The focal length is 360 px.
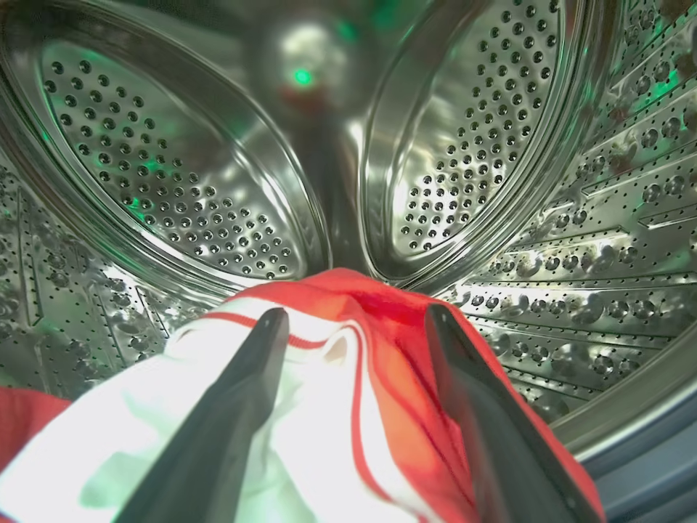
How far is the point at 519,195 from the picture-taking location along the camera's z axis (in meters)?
0.34

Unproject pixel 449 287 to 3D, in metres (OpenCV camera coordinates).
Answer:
(0.109, 0.028, 0.381)

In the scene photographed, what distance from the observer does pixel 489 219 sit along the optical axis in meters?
0.35

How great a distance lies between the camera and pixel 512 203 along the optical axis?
0.34m

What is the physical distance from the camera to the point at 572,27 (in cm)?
26.5

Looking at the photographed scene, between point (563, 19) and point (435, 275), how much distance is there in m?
0.25

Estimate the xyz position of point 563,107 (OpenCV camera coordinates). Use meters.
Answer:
(0.187, -0.134, 0.294)

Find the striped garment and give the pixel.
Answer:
(309, 406)

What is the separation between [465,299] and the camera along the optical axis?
0.35m

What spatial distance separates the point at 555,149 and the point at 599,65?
72 millimetres

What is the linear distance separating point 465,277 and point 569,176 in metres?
0.14

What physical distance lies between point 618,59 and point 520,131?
0.09 metres

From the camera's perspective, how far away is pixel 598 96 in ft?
0.90

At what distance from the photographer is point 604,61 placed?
0.862ft

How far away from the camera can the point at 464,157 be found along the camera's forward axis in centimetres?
32.9
